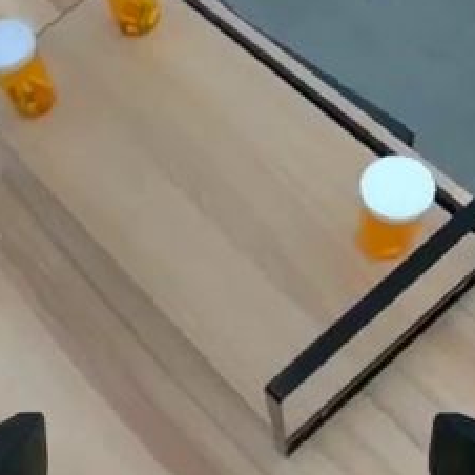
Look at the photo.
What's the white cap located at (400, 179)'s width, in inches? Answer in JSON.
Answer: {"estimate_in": 1.8}
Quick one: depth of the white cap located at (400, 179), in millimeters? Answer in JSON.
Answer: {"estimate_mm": 421}
